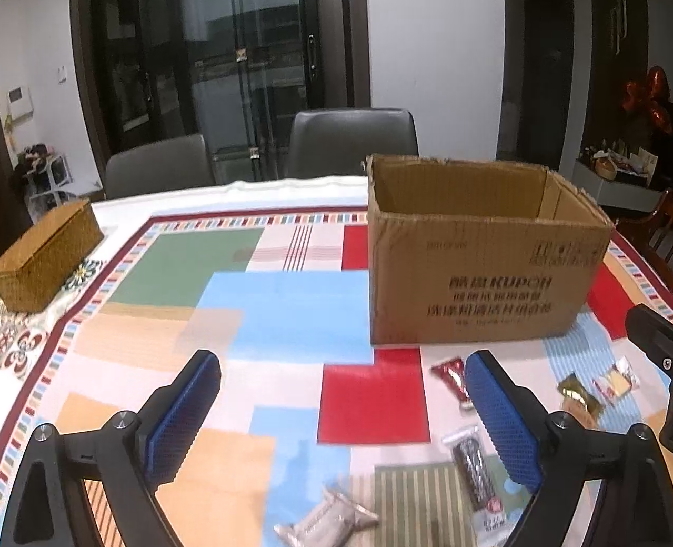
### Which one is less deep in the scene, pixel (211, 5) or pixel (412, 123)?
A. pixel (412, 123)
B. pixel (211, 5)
A.

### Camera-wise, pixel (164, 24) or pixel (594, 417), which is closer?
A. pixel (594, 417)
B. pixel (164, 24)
A.

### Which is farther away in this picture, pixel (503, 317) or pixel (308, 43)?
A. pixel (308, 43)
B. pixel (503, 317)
A.

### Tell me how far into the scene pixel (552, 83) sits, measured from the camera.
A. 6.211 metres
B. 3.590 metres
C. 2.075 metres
C.

